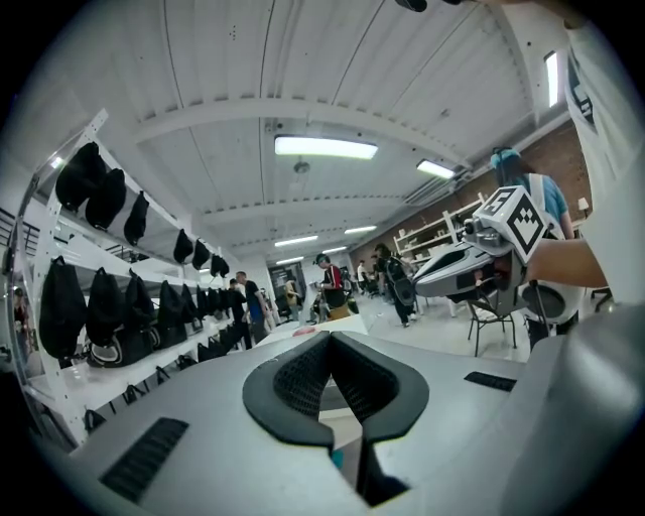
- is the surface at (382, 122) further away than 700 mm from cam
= Yes.
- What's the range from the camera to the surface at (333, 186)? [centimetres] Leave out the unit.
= 297.7
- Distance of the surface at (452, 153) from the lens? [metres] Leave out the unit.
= 2.221
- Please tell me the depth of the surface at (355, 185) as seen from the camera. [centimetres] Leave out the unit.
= 311.1
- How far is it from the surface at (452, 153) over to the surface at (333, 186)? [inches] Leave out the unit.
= 103.5
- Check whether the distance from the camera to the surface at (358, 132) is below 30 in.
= No.
